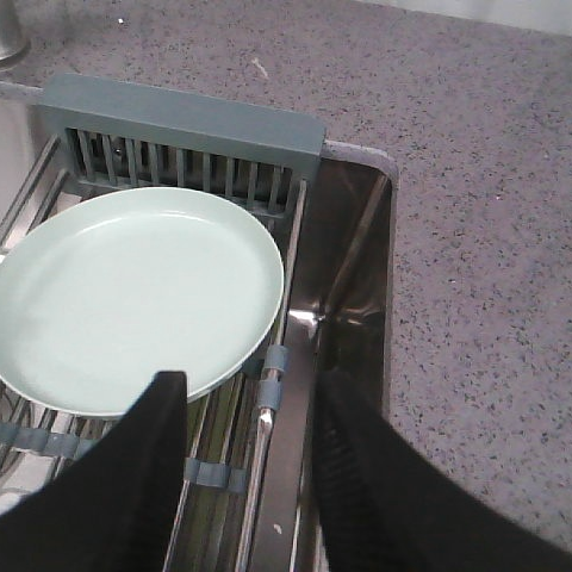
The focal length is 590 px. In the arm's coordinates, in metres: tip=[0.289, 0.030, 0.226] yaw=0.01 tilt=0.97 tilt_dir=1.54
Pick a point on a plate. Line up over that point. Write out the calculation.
Plate: at (144, 280)
Where the gripper would land: (224, 545)
Offset right in the image ≈ -0.055 m
Offset up in the image ≈ 0.168 m
Image right, in the arm's axes = (cos(yaw), sin(yaw)) = (cos(0.01), sin(0.01)) = (1.000, 0.010)
Image up, in the arm's axes = (-sin(yaw), cos(yaw)) = (-0.010, 1.000)
Move = offset right × image right + offset up × image up = -0.055 × (1.000, 0.010) + 0.168 × (-0.010, 1.000) = (-0.057, 0.167) m
Goal = tip + move = (0.289, 0.030) + (-0.057, 0.167) = (0.232, 0.197) m
Distance to move = √((-0.057)² + 0.167²) = 0.176 m
Lined up already (within 0.02 m)? 0.176 ≥ 0.02, so no
